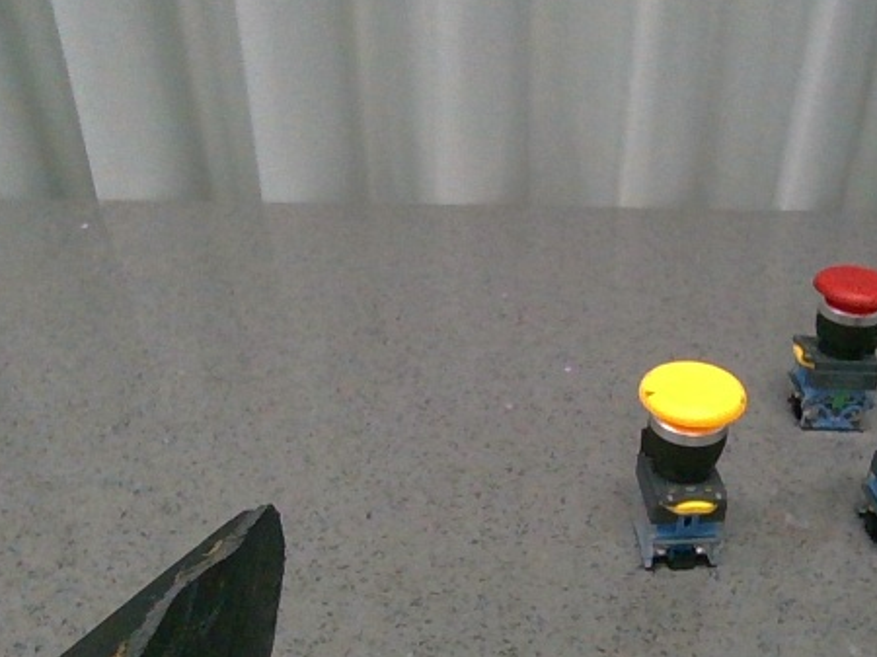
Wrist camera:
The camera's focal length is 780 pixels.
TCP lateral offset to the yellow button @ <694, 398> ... Right: 0.054m
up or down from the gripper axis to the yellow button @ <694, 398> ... Down
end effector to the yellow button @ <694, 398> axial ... 0.158m
